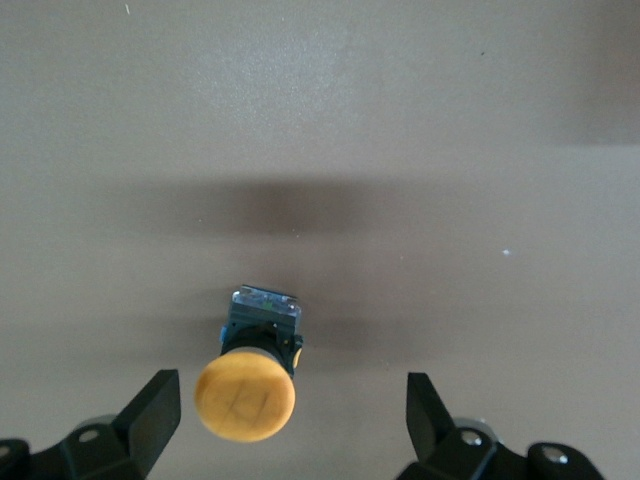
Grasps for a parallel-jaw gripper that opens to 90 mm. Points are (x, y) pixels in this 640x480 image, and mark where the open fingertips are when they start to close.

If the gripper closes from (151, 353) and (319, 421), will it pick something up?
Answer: Yes

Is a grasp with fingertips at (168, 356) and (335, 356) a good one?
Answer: Yes

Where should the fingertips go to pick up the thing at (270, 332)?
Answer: [[184, 346], [319, 372]]

